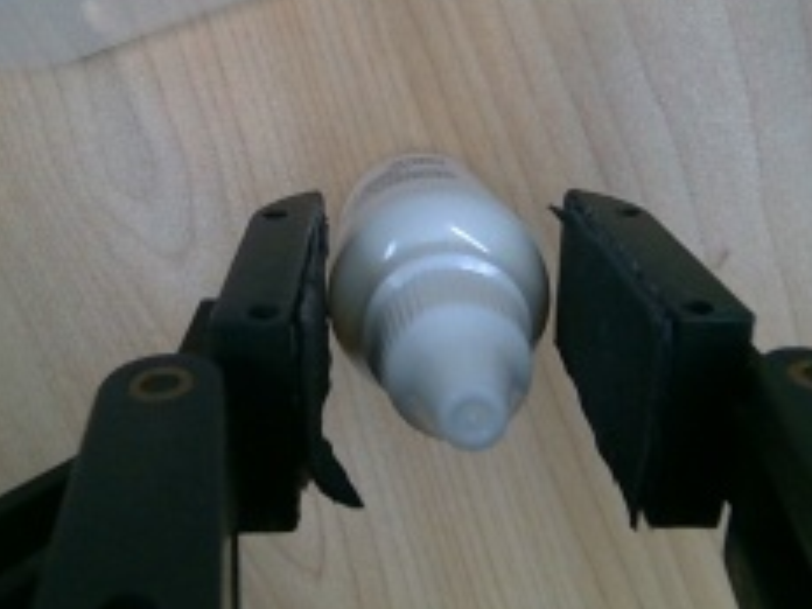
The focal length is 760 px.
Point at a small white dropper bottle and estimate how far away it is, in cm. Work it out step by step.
Location: (442, 288)
Opposite edges: (334, 273), (545, 326)
Span in pixels = √((545 - 334)² + (326 - 273)²) = 218 px
Real span ≈ 2.5 cm
Distance = focal length × real span / span in pixels = 760 × 2.5 / 218 = 8.7 cm
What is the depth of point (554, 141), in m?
0.149
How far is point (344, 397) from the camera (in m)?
0.159
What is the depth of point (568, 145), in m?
0.149
